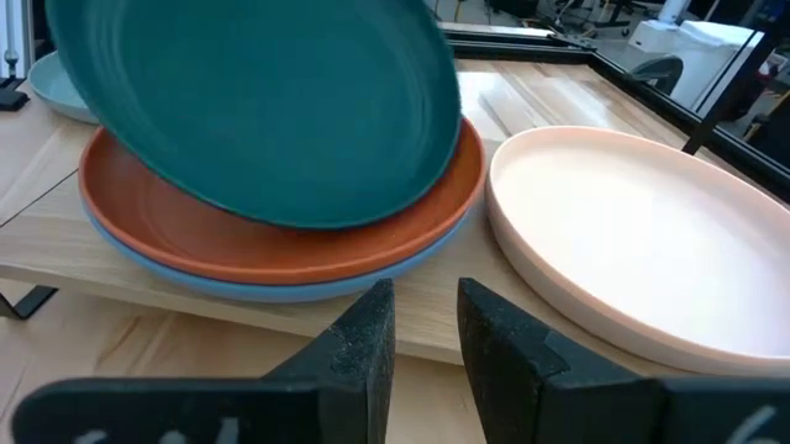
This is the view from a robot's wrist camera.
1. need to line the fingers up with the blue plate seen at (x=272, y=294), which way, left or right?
Left.
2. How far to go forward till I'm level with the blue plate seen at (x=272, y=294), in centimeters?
The blue plate seen at (x=272, y=294): 3.4 centimeters.
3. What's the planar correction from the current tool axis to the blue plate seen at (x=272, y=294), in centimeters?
The gripper should go 5.6 centimeters left and 2.0 centimeters down.
